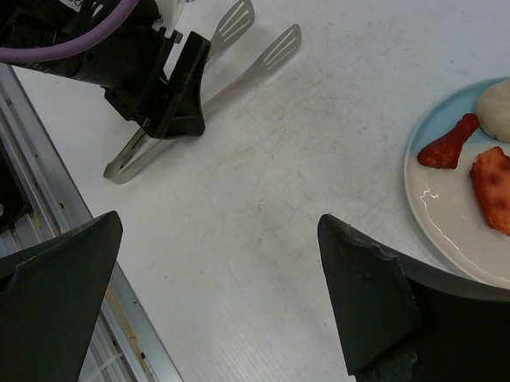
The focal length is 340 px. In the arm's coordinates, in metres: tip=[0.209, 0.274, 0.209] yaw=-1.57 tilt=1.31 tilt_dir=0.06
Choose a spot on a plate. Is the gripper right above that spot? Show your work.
Plate: pixel (441, 198)
Where the gripper would land: (274, 281)
Gap right in the picture ≈ 0.157 m
Gap up in the picture ≈ 0.068 m
Picture right, in the arm's axes = (cos(yaw), sin(yaw)) = (cos(-1.57), sin(-1.57)) = (0.001, -1.000)
Picture up, in the arm's axes = (-sin(yaw), cos(yaw)) = (1.000, 0.001)
Move = gap right × picture right + gap up × picture up = 0.157 × (0.001, -1.000) + 0.068 × (1.000, 0.001) = (0.068, -0.157) m
Goal = tip + move = (0.209, 0.274) + (0.068, -0.157) = (0.277, 0.117) m
Distance to move = √(0.068² + (-0.157)²) = 0.171 m
Lined up (within 0.02 m)? 0.171 ≥ 0.02, so no
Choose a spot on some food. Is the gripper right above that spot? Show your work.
Food: pixel (441, 153)
Where the gripper would land: (274, 281)
Gap right in the picture ≈ 0.157 m
Gap up in the picture ≈ 0.101 m
Picture right, in the arm's axes = (cos(yaw), sin(yaw)) = (cos(-1.57), sin(-1.57)) = (0.001, -1.000)
Picture up, in the arm's axes = (-sin(yaw), cos(yaw)) = (1.000, 0.001)
Move = gap right × picture right + gap up × picture up = 0.157 × (0.001, -1.000) + 0.101 × (1.000, 0.001) = (0.101, -0.157) m
Goal = tip + move = (0.209, 0.274) + (0.101, -0.157) = (0.310, 0.117) m
Distance to move = √(0.101² + (-0.157)²) = 0.187 m
Lined up (within 0.02 m)? 0.187 ≥ 0.02, so no
